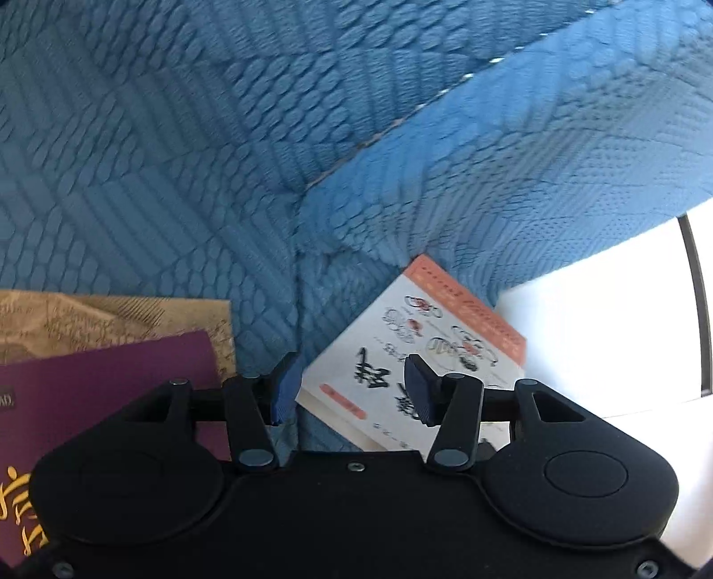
> Taking the tan patterned book near [112, 312] as the reference, how far behind it is the blue textured sofa seat near [155, 178] in depth?
0.028 metres.
> Check whether the distance from the camera to pixel [612, 375] exceeds 0.9 metres.
No
> Is pixel [420, 71] or pixel [139, 286] the nearer one?
Pixel [139, 286], I think.
> What distance separates pixel [249, 400] from the camera?
Approximately 0.082 metres.
> Please report the distance between the lens and pixel [404, 299].
Roughly 0.248 metres.
> Which is farther away in this picture, pixel [421, 82] or pixel [287, 251]?
Pixel [287, 251] is further away.
